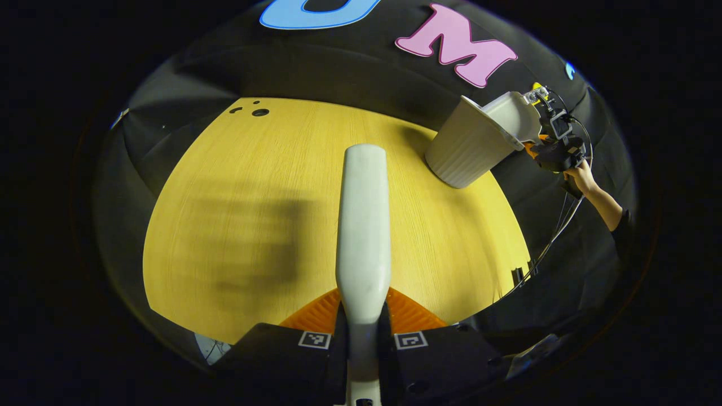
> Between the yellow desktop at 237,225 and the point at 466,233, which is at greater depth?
the point at 466,233
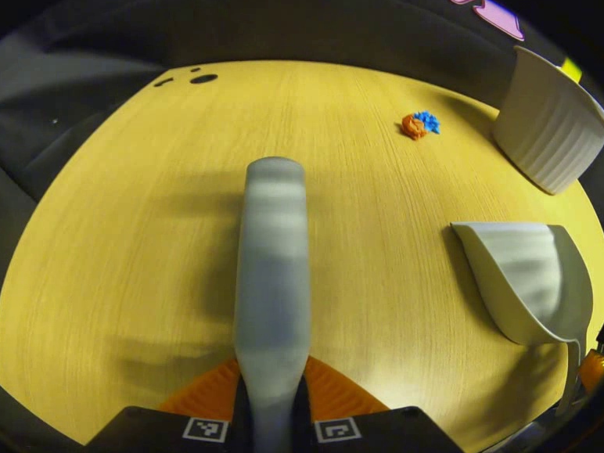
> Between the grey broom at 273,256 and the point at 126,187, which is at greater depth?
the point at 126,187
